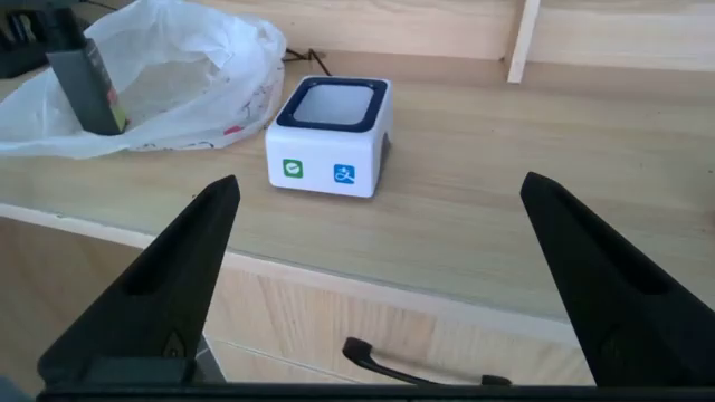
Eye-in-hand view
The camera sees the white barcode scanner at x=327, y=136 at a depth of 31 cm.
In camera coordinates, the spot at pixel x=507, y=111 has a depth of 46 cm.
The camera is separated from the spot at pixel x=384, y=261 by 28 cm.
From the viewpoint of this photo, the spot at pixel x=517, y=357 is 26 cm away.
The range from the camera to the spot at pixel x=695, y=26 is 51 cm.
From the viewpoint of this photo, the spot at pixel x=186, y=89 is 56 cm away.
Seen from the camera, of the spot at pixel x=638, y=72 and the spot at pixel x=616, y=271 the further one is the spot at pixel x=638, y=72.
